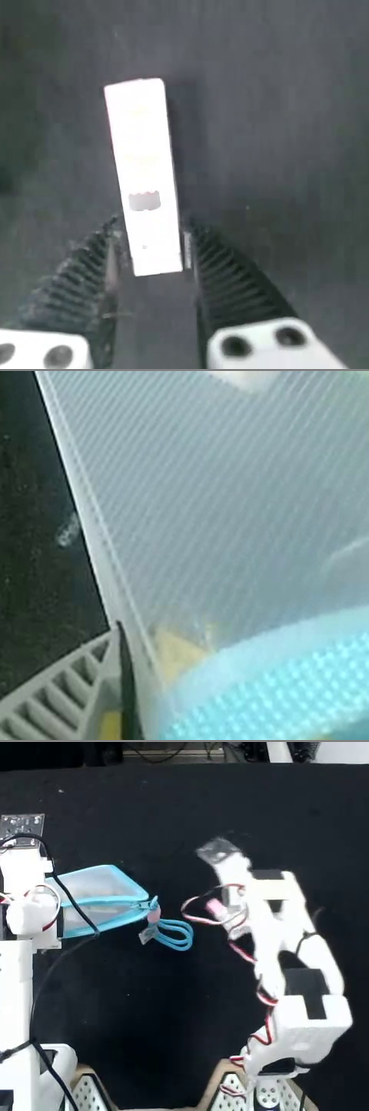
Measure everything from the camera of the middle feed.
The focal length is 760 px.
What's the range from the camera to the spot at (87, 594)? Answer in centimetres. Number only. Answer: 25.7
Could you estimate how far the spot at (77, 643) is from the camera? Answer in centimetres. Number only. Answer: 25.7
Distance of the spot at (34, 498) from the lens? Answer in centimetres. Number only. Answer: 25.5
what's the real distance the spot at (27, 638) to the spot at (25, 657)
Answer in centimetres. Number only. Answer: 0.6
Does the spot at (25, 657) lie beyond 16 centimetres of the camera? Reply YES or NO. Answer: YES
